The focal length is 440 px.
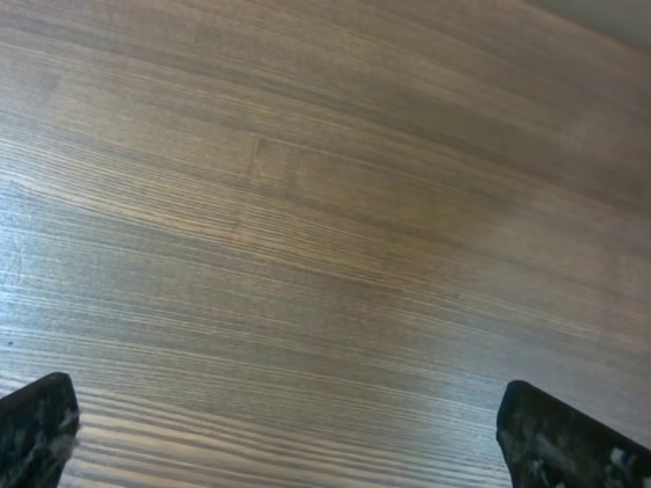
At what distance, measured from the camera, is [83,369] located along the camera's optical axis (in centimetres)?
28.5

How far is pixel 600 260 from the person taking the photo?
18.38 inches

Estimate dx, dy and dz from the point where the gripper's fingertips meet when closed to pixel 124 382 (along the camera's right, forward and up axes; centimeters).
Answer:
(-13.1, 19.7, -6.2)

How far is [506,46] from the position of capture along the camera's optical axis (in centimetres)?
51.2

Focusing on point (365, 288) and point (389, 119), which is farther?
point (389, 119)

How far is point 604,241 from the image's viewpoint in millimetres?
477

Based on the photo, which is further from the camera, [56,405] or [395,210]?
[395,210]

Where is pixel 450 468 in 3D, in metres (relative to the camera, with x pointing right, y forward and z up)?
(0.099, 0.353, -0.178)

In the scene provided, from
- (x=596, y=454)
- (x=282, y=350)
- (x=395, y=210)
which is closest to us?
(x=596, y=454)

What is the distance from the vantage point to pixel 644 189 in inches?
20.49

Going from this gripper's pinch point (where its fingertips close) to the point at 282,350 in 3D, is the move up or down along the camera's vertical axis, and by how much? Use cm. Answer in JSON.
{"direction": "down", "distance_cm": 4.7}

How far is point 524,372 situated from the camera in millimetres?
400

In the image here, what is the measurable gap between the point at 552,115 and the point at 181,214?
0.419 metres

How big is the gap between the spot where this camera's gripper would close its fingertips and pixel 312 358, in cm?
25.1

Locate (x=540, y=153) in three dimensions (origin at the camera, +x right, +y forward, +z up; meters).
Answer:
(0.227, 0.482, 0.096)

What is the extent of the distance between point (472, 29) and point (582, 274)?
291 mm

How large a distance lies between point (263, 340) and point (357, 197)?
0.493ft

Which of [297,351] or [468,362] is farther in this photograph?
[468,362]

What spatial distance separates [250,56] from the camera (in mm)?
397

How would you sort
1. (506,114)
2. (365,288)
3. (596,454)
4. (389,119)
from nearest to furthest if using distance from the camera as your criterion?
(596,454), (365,288), (389,119), (506,114)

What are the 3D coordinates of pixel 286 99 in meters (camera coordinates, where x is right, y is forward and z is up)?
(-0.036, 0.397, 0.131)

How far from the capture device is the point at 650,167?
1.753 feet

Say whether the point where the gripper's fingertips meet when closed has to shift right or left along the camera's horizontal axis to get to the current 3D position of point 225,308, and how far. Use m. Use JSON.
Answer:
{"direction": "left", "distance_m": 0.068}

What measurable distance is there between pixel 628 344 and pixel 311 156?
1.184ft

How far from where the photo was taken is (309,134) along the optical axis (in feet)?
1.295

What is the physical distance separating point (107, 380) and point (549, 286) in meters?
0.396

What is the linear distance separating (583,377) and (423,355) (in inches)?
6.55
